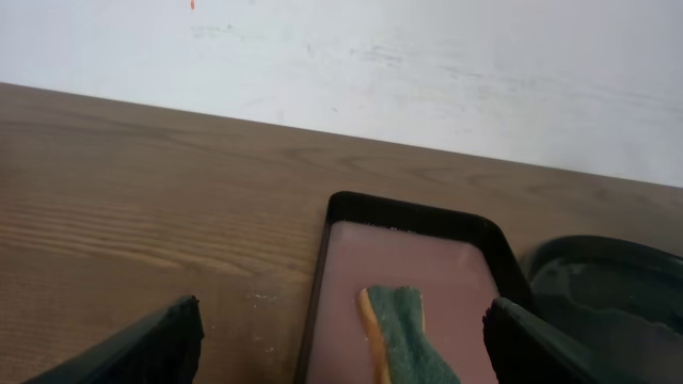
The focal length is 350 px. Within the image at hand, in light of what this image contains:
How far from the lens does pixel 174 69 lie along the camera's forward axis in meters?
0.555

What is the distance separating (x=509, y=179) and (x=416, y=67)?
0.242 meters

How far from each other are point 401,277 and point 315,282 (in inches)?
3.38

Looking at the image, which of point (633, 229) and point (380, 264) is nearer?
point (380, 264)

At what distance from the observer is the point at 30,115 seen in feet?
1.593

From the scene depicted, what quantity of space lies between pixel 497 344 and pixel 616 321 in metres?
0.344

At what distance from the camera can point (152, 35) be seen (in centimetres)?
52.9

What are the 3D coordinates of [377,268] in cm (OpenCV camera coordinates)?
(3.2, 7.4, 33.8)

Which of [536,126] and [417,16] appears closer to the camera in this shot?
[417,16]

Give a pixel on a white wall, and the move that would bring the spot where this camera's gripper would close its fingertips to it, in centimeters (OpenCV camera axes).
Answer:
(428, 64), offset (13.6, -24.0, 46.2)

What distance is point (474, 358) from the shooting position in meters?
0.272

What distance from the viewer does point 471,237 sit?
391 mm

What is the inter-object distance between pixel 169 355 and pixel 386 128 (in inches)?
22.26

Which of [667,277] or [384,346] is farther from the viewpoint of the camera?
[667,277]

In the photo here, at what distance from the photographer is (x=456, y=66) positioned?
1.832ft

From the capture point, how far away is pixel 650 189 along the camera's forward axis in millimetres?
653

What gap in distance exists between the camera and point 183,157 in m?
0.463

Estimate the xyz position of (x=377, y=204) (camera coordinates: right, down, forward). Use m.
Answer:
(0.036, 0.013, 0.382)
